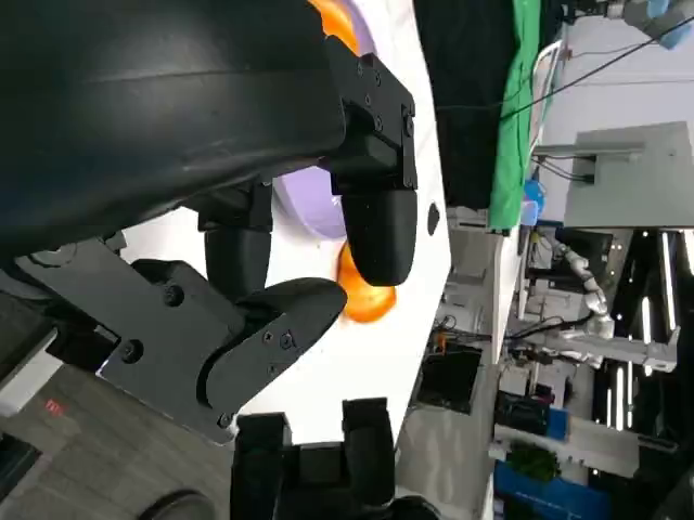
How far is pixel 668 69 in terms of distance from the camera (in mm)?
1995

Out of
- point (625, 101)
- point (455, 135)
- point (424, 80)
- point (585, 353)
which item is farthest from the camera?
point (585, 353)

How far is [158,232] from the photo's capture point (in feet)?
0.778

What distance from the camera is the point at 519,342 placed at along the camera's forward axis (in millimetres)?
3022

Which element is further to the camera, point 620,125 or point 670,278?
point 670,278

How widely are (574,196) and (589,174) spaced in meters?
0.117

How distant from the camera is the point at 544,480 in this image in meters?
4.860

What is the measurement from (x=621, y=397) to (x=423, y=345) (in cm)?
497.0

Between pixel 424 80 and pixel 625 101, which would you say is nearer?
pixel 424 80

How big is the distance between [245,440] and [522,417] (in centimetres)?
565.6

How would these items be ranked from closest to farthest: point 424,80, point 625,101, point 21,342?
point 424,80 → point 21,342 → point 625,101

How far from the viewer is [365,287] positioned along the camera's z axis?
1.406ft

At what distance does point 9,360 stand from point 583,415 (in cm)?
540.9

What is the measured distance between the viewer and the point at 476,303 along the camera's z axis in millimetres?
2916

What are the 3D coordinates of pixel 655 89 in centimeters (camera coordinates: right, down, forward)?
(148.1, -84.8, 206.5)

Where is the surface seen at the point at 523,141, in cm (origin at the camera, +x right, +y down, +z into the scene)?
(41.6, -29.5, 103.7)

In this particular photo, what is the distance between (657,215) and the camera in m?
1.306

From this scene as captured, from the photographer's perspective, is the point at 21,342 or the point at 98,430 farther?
the point at 98,430

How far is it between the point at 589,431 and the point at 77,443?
5192mm

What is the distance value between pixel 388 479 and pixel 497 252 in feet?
3.666

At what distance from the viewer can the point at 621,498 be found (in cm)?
442.8

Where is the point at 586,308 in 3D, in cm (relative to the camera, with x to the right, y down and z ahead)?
(148.3, 29.7, 269.8)

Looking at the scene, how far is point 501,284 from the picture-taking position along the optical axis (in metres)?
1.297
